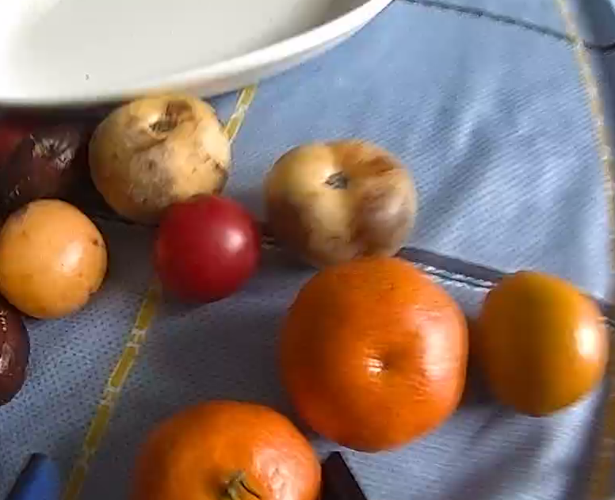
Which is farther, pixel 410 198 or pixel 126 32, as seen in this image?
pixel 126 32

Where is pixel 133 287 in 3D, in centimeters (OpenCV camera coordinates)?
(-5.7, 1.2, 15.4)

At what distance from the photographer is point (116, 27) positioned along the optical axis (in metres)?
0.224

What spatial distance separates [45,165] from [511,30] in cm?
23.2

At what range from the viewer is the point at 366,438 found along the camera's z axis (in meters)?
0.105

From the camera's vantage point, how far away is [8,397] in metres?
0.127

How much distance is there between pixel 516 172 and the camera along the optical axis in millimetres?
177

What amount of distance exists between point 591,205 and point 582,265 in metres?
0.030

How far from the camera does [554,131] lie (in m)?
0.189

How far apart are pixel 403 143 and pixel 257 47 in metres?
0.077

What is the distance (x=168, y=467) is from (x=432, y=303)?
0.069 metres

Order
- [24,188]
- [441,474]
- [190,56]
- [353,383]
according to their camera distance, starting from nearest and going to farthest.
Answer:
[353,383]
[441,474]
[24,188]
[190,56]

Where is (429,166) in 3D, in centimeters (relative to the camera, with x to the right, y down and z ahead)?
(4.6, -3.2, 17.8)

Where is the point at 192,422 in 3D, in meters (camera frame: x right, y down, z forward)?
(-0.024, 0.037, 0.098)

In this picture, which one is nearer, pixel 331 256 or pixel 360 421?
pixel 360 421

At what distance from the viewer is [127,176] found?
0.139 metres

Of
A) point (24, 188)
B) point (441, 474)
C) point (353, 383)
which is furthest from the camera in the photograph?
point (24, 188)

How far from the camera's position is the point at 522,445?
0.125 metres

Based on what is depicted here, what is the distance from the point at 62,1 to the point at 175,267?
226mm

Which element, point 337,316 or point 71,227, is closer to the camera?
point 337,316

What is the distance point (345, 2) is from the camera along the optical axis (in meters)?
0.211

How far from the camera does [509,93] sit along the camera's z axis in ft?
0.655

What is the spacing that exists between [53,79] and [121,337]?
139mm
